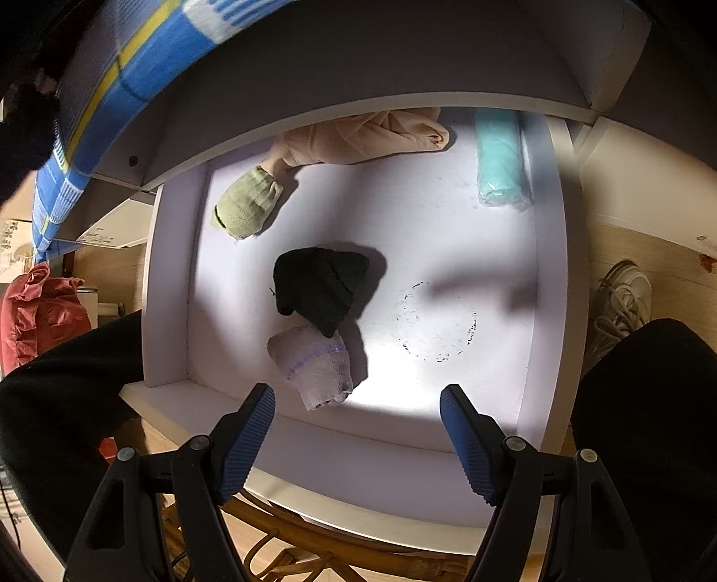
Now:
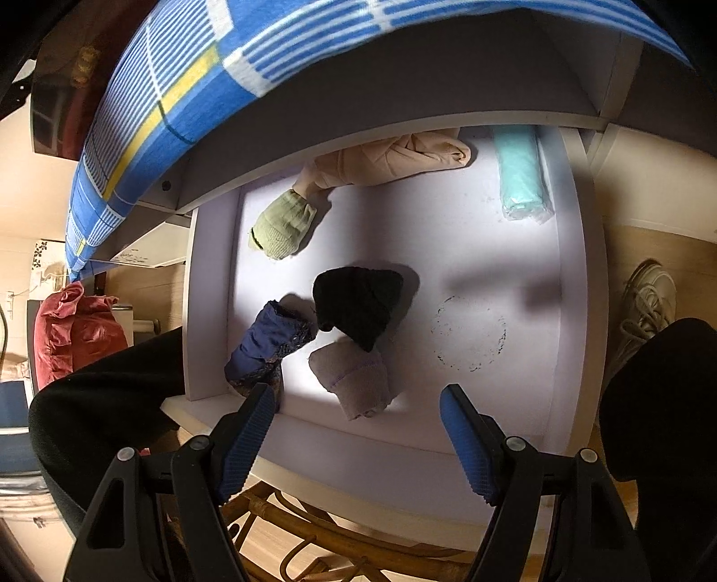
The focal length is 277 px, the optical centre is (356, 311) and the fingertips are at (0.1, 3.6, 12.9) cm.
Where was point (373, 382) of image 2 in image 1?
[334, 370]
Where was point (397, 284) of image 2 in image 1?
[362, 268]
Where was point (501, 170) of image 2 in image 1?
[480, 156]
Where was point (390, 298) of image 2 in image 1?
[354, 282]
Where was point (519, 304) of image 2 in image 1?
[492, 294]
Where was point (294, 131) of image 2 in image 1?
[265, 104]
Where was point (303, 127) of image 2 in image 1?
[275, 100]
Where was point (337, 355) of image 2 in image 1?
[297, 340]
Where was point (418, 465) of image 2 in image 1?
[381, 458]
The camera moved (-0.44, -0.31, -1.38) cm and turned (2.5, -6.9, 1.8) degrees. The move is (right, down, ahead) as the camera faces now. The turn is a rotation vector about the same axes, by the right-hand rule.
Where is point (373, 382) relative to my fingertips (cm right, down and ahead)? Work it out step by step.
In image 1: (334, 370)
Lens distortion: small
Without the rotation = (334, 370) rotated by (-2.5, 6.9, -1.8) degrees = (369, 383)
Disparity in x = 369 - 373 = -4 px, too small to triangulate
Depth by eye ≈ 24.4 cm
Right of the camera = (x - centre x) × depth / focal length = (373 - 356) × 24.4 / 277 = 1.5 cm
Down from the camera = (y - centre y) × depth / focal length = (382 - 311) × 24.4 / 277 = 6.3 cm
Offset = (right, down, depth) - fingertips = (1.5, 6.3, 24.4) - (0.1, 3.6, 12.9) = (1.4, 2.7, 11.5) cm
Between the fingers? no
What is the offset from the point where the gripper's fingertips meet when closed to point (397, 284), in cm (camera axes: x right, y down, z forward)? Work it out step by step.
In image 1: (362, 268)
Lens distortion: small
Without the rotation = (362, 268) rotated by (-2.5, 6.9, -1.8) degrees = (394, 279)
Disparity in y = 279 - 284 = -5 px, too small to triangulate
Depth by eye ≈ 24.2 cm
Right of the camera = (x - centre x) × depth / focal length = (397 - 356) × 24.2 / 277 = 3.6 cm
Down from the camera = (y - centre y) × depth / focal length = (284 - 311) × 24.2 / 277 = -2.4 cm
Offset = (right, down, depth) - fingertips = (3.6, -2.4, 24.2) - (0.1, 3.6, 12.9) = (3.5, -6.0, 11.3) cm
Between the fingers? no
